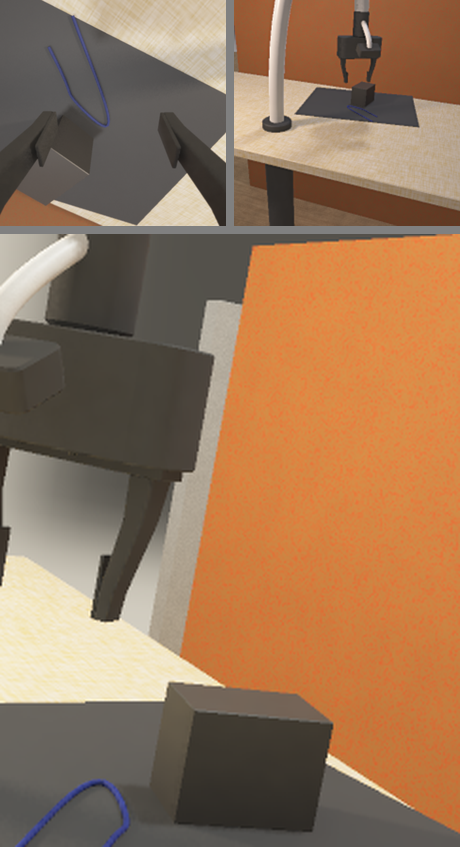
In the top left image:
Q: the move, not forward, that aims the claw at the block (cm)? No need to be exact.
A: 6 centimetres to the left; 10 centimetres down
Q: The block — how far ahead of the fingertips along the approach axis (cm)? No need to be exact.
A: 5 centimetres
